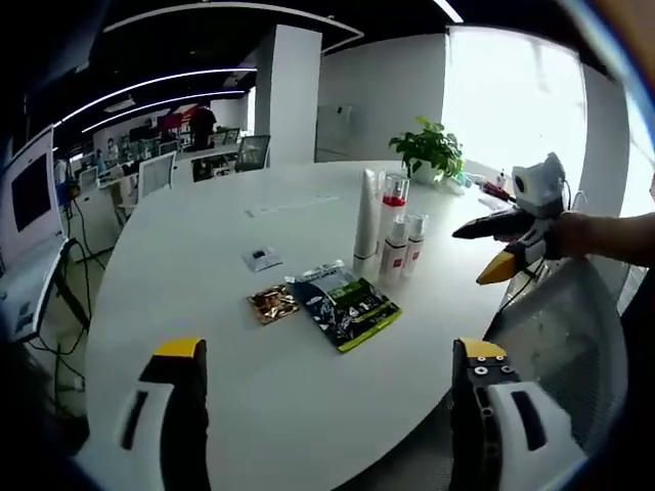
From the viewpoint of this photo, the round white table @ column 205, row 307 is 28 centimeters away.
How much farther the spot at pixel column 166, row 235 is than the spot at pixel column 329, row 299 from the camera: 14 centimeters.
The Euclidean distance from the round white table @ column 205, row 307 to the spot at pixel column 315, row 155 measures 378 centimeters.
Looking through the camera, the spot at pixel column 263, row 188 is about 77 centimeters away.
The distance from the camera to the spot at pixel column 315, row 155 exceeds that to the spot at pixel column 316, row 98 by 104 centimeters.
